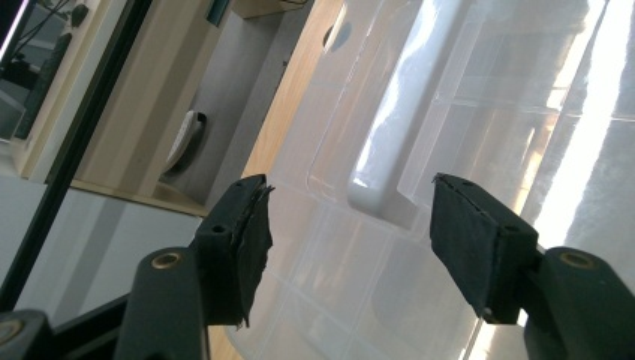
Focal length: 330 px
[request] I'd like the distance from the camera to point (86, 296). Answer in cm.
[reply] 124.3 centimetres
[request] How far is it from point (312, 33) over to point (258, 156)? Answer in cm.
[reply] 21.5 centimetres
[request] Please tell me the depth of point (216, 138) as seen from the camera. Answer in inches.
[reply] 70.7 inches
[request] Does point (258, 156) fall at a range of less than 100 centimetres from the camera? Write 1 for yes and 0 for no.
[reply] 1
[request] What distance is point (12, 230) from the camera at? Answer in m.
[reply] 1.053 metres
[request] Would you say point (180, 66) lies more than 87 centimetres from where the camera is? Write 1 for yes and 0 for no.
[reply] 1
